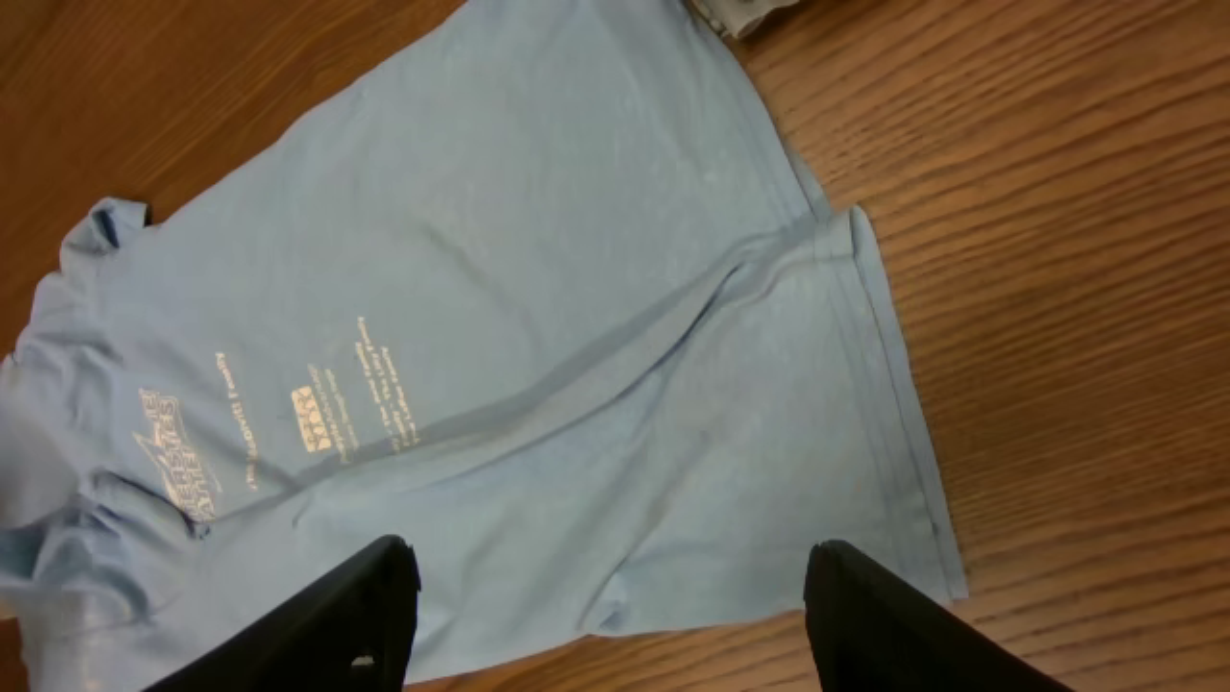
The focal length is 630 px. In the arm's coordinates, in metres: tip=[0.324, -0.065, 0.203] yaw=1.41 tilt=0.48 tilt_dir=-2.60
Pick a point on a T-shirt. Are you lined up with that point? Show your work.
T-shirt: pixel (502, 335)
Where the gripper would land: (756, 389)
Offset right in the picture ≈ -0.136 m
Offset up in the picture ≈ 0.024 m
Picture right, in the arm's axes = (cos(yaw), sin(yaw)) = (cos(1.41), sin(1.41)) = (0.160, 0.987)
Picture up, in the arm's axes = (-sin(yaw), cos(yaw)) = (-0.987, 0.160)
Move = offset right × picture right + offset up × picture up = -0.136 × (0.160, 0.987) + 0.024 × (-0.987, 0.160) = (-0.045, -0.130) m
Goal = tip + move = (0.324, -0.065) + (-0.045, -0.130) = (0.279, -0.195) m
Length of the move = √((-0.045)² + (-0.130)²) = 0.138 m
Lined up (within 0.02 m)? 0.138 ≥ 0.02, so no
